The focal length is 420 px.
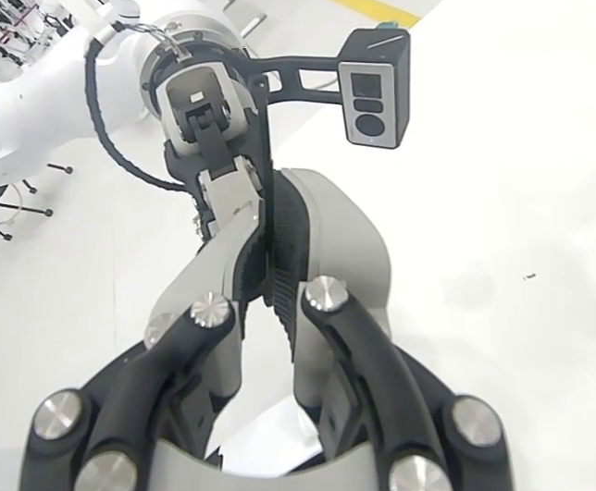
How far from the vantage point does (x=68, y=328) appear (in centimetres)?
213.5

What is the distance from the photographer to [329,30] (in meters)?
2.134

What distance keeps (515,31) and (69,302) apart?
2379 millimetres

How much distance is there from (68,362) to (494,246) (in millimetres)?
2097

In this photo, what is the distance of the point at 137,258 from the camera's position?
2095mm

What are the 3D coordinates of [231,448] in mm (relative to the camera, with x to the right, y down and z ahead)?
(-148, 426, 937)

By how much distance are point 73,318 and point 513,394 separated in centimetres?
223.8

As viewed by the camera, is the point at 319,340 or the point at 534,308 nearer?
the point at 319,340

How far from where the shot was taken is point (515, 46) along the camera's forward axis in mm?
594

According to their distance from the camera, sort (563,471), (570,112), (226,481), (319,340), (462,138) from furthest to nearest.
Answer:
(462,138)
(570,112)
(563,471)
(319,340)
(226,481)

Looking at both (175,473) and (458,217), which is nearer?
(175,473)

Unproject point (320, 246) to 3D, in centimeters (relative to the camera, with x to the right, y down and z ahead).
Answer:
(0.5, -0.1, 10.1)

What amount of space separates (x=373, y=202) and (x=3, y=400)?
2415 mm

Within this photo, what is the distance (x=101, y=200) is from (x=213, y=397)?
291.0 cm

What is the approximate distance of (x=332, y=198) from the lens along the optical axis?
11.0 cm

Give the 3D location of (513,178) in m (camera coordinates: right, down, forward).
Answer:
(0.257, -0.085, 0.512)

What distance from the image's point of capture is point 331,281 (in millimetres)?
92

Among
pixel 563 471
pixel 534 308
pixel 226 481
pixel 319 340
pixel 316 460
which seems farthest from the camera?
pixel 316 460

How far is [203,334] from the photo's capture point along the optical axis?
8.3 centimetres

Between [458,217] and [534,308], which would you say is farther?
[458,217]

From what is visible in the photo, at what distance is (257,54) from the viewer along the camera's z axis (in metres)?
2.450

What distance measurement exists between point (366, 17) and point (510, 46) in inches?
65.12

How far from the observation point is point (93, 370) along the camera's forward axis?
1.873m
